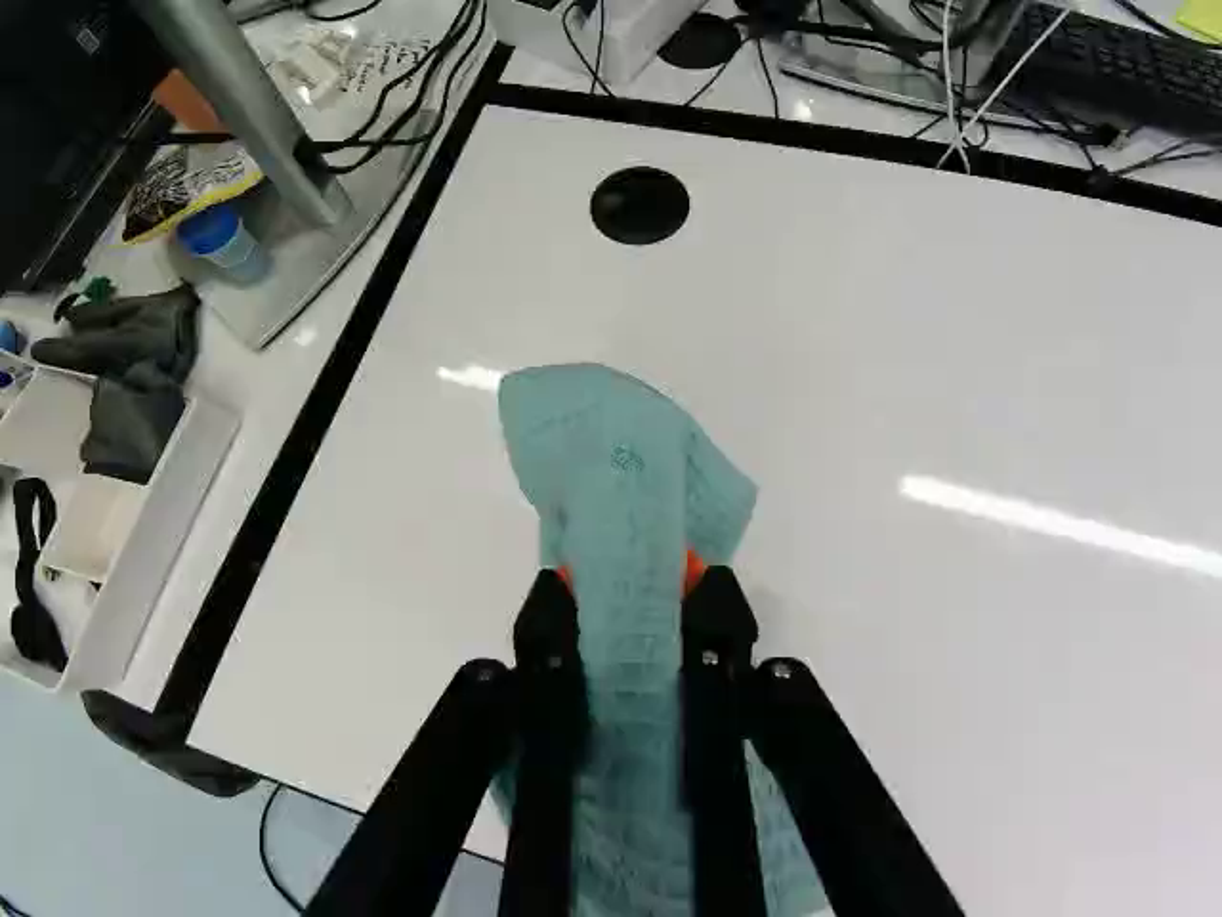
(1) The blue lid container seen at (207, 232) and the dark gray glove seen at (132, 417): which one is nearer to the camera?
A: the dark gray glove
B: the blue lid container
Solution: A
